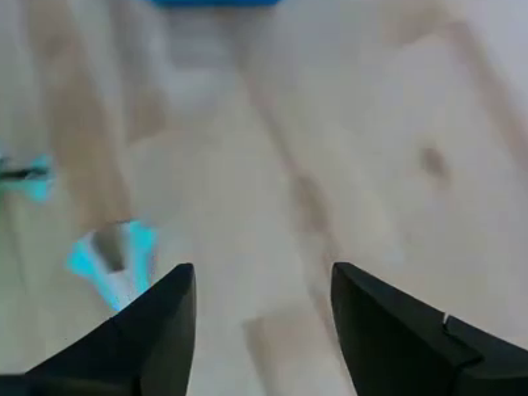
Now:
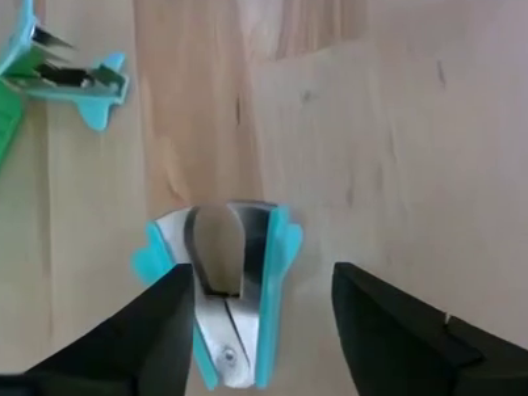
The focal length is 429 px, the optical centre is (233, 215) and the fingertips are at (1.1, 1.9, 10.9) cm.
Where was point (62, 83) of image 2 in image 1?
[14, 179]
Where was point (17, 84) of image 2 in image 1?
out of view
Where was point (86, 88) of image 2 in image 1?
[28, 179]
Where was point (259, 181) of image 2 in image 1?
[129, 209]
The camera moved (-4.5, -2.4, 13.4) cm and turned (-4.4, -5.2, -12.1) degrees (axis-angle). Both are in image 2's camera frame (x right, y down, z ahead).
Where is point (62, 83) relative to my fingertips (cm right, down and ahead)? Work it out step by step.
In image 1: (14, 179)
Lens distortion: small
With the camera's turn undone = (14, 179) rotated by (4.4, 5.2, 12.1) degrees = (74, 108)
Shift in y = 108 − 83 = 25 px
Pixels from centre = 108 − 215 = -107 px
Depth = (focal length × move down − pixels from centre × move ahead) / shift = (429 × (-2.4) − (-107) × 13.4) / 25 = (-1029.6 − (-1433.8)) / 25 = 404.2 / 25 = 16.2 cm
Right of the camera = (x − centre x) × depth / focal length = (62 − 233) × 16.2 / 429 = -6.5 cm
Down from the camera = (y − centre y) × depth / focal length = (83 − 215) × 16.2 / 429 = -5.0 cm
Offset = (right, down, depth) − fingertips = (-6.5, -5.0, 16.2) − (1.1, 1.9, 10.9) = (-7.6, -6.9, 5.3) cm
Between the fingers? no
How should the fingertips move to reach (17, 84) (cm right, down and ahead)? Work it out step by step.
In image 1: out of view, so can't triangulate
Depth by eye ≈ 16.7 cm
Right of the camera = (x − centre x) × depth / focal length = (17 − 233) × 16.7 / 429 = -8.4 cm
Down from the camera = (y − centre y) × depth / focal length = (84 − 215) × 16.7 / 429 = -5.1 cm
Offset = (right, down, depth) − fingertips = (-8.4, -5.1, 16.7) − (1.1, 1.9, 10.9) = (-9.5, -7.0, 5.8) cm
Between the fingers? no
